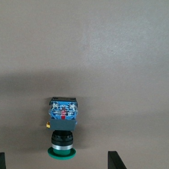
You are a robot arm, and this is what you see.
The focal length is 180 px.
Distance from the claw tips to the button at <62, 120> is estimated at 0.056 m.
